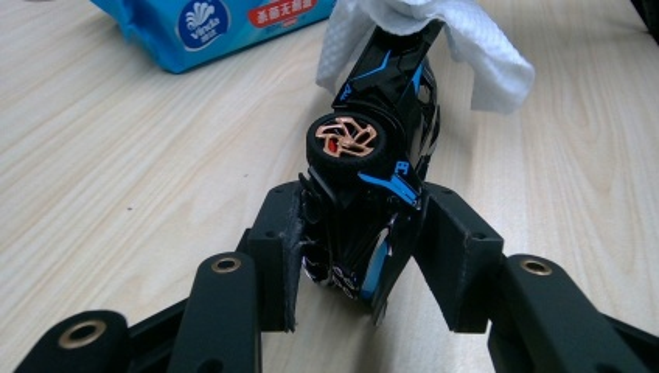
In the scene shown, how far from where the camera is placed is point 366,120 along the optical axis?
8.4cm

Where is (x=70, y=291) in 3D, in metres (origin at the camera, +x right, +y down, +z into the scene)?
(-0.101, 0.041, 0.131)

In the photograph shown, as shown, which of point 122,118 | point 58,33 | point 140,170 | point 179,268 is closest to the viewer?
point 179,268

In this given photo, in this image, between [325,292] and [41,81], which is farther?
[41,81]

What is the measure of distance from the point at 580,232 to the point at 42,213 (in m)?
0.244

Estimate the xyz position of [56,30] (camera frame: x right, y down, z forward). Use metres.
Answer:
(-0.214, -0.123, 0.263)

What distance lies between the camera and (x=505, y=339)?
6.1 centimetres

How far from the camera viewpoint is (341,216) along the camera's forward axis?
85 millimetres

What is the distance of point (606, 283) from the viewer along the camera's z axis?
0.441 feet

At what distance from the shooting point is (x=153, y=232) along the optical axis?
0.148 meters

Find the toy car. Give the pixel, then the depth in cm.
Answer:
(381, 140), 8.1 cm

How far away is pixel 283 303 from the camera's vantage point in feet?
0.238

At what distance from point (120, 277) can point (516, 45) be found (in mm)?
293

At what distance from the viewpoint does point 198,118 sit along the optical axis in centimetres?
19.6

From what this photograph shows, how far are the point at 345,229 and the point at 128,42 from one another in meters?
0.256

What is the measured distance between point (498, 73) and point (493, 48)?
0.039 feet

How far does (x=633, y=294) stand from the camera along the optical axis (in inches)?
5.18

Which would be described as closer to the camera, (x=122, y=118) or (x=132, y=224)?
(x=132, y=224)
